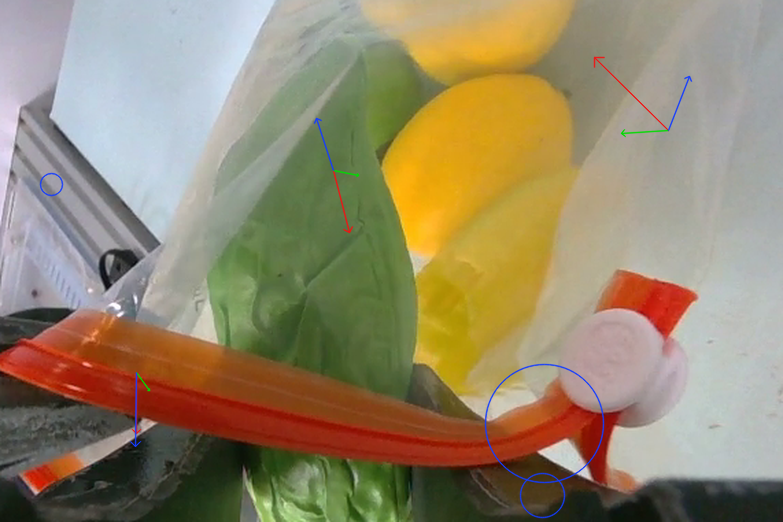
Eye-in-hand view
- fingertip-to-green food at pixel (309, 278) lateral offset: Left 0.4 centimetres.
